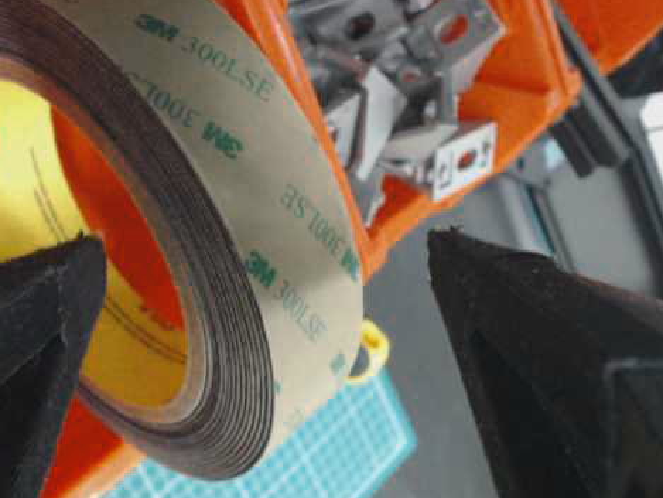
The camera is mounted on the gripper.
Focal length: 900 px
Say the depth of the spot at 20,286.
4.8 inches
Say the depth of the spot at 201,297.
6.3 inches
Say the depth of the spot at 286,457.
22.8 inches
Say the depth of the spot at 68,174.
9.4 inches
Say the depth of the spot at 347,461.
24.5 inches
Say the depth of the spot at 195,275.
6.2 inches
